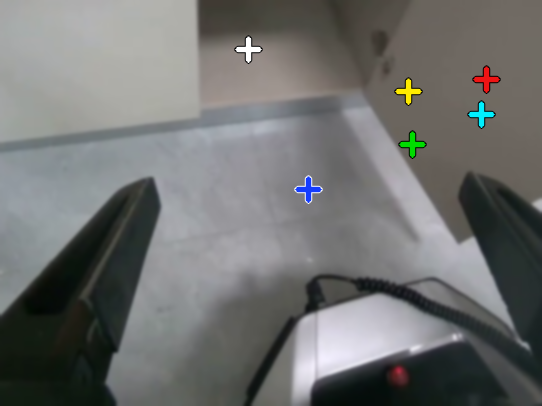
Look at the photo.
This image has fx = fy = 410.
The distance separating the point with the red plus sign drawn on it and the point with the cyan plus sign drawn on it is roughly 0.054 metres.
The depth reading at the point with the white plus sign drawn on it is 0.895 metres.
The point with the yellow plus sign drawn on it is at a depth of 0.773 metres.
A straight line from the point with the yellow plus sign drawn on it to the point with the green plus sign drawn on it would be 0.103 metres long.
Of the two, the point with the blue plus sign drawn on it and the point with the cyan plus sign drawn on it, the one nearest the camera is the point with the cyan plus sign drawn on it.
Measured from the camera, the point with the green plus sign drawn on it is 0.795 metres away.
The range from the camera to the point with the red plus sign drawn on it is 0.599 metres.
